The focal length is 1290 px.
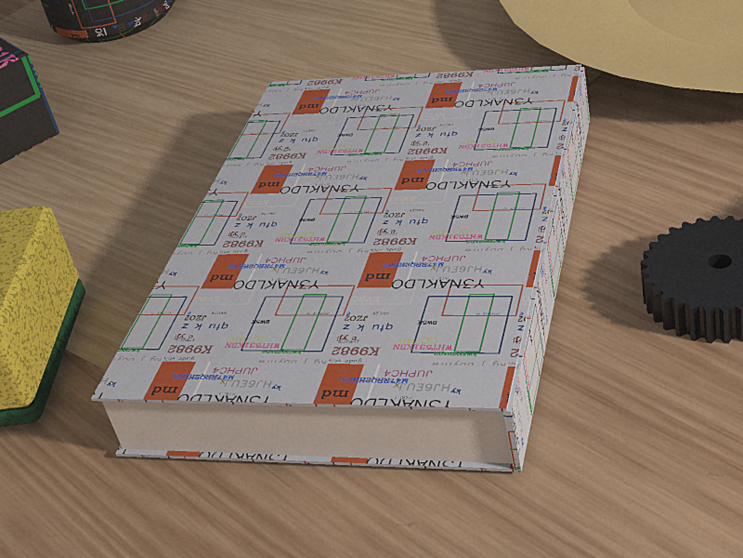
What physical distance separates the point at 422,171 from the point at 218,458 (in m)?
0.119

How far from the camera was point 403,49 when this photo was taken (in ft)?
1.781

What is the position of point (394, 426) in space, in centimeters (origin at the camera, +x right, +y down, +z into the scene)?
(0.6, 3.9, 34.4)

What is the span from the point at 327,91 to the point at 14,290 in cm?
14.7

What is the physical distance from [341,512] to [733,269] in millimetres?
133

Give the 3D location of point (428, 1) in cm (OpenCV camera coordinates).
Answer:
(2.5, -12.4, 57.5)

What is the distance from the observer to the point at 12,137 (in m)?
0.529

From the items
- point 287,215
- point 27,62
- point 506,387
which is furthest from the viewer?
point 27,62

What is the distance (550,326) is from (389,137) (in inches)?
3.82

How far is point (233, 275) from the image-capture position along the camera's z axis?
396 millimetres

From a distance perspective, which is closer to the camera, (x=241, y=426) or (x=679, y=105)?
(x=241, y=426)

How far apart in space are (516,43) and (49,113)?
196 mm

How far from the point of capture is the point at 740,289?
14.38 inches

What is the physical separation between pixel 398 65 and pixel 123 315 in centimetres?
17.1

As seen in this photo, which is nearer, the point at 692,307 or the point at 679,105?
the point at 692,307

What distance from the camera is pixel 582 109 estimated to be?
45.3 cm

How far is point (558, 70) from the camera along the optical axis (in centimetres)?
45.7

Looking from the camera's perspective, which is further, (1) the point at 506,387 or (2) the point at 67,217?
(2) the point at 67,217

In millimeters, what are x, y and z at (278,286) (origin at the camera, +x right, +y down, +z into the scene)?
(-28, 2, 387)

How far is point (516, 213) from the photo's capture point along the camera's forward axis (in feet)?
1.290

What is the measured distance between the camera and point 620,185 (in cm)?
43.8

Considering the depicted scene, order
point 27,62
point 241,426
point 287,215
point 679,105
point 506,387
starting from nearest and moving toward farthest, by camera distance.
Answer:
1. point 506,387
2. point 241,426
3. point 287,215
4. point 679,105
5. point 27,62

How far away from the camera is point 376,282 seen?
0.380 m
